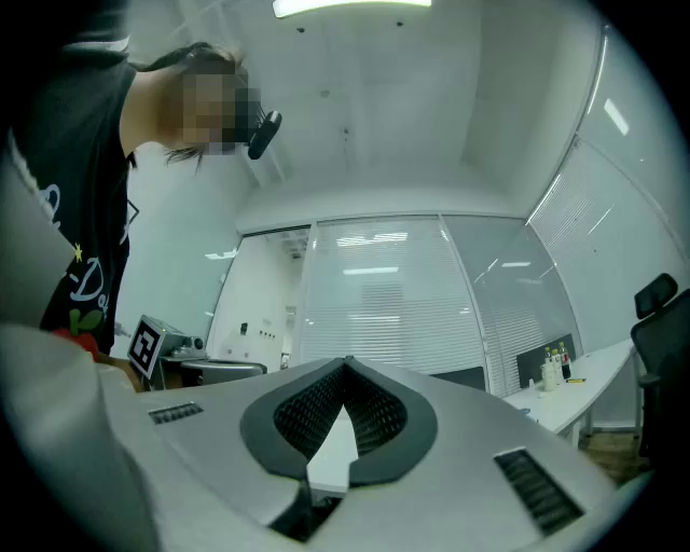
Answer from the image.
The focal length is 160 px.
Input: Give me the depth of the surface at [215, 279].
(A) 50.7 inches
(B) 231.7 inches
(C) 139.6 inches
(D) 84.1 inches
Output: (A) 50.7 inches
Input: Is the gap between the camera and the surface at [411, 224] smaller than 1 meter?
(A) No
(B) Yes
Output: (A) No
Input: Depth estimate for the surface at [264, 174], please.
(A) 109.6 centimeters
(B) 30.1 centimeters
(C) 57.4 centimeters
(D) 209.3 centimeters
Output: (D) 209.3 centimeters
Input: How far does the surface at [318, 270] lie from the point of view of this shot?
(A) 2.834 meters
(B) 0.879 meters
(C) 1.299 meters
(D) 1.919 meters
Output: (C) 1.299 meters
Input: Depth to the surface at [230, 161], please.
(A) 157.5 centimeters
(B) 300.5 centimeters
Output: (A) 157.5 centimeters
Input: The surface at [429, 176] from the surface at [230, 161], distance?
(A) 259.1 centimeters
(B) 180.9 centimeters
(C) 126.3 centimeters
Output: (A) 259.1 centimeters
